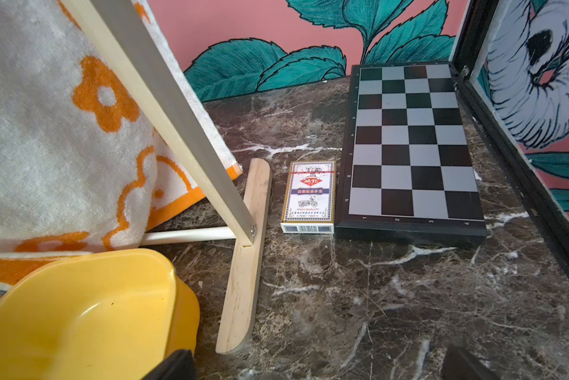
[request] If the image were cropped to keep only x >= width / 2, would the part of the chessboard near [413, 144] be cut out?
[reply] No
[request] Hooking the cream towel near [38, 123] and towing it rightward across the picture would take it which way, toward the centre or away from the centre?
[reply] Toward the centre
